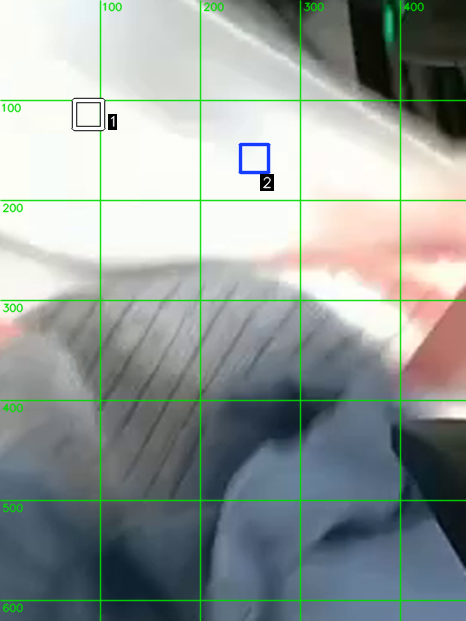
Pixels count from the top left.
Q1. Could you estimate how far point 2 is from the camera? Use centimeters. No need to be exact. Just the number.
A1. 15

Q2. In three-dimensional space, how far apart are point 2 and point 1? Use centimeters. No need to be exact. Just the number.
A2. 3

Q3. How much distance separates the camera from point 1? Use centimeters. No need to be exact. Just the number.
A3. 14

